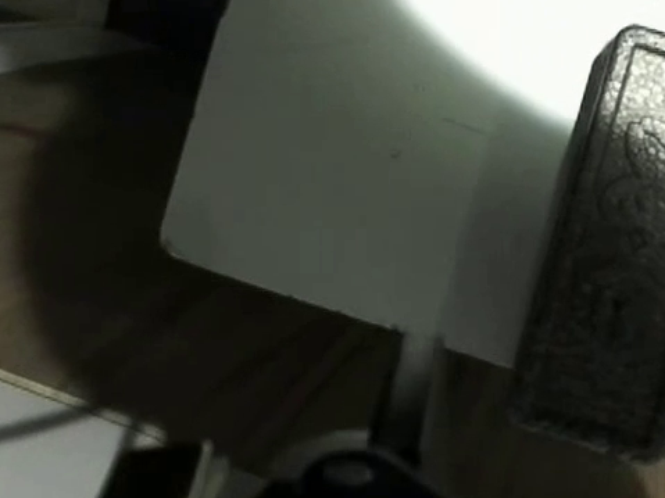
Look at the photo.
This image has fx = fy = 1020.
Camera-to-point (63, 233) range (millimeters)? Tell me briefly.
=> It's roughly 770 millimeters from the lens.
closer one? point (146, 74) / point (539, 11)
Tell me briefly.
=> Point (539, 11) is nearer.
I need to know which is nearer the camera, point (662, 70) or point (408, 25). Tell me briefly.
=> It's point (662, 70).
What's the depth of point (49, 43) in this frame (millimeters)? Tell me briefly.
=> It's 1278 millimeters away.
